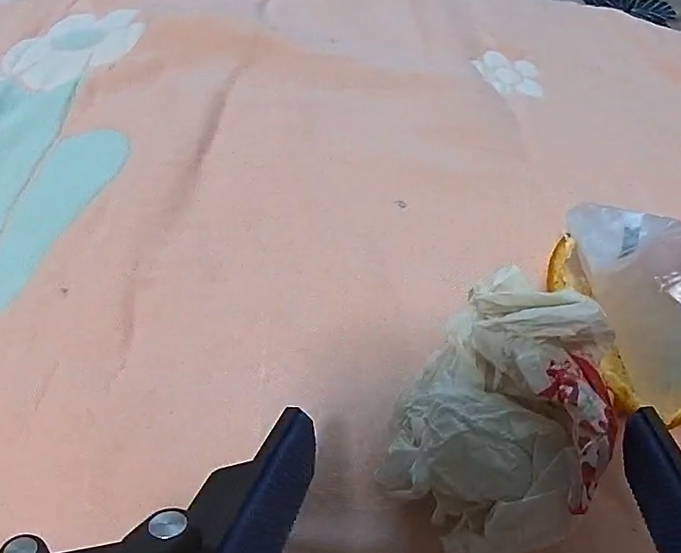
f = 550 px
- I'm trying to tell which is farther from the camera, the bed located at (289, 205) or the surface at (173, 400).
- the bed located at (289, 205)
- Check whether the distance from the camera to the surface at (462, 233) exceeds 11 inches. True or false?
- false
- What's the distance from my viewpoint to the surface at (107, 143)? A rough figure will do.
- Looks like 21 centimeters.
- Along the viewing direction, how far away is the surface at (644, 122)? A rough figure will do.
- About 25 centimeters from the camera.
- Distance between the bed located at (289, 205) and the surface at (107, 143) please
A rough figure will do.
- Straight line: 9 centimeters.
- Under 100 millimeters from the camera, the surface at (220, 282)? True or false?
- false
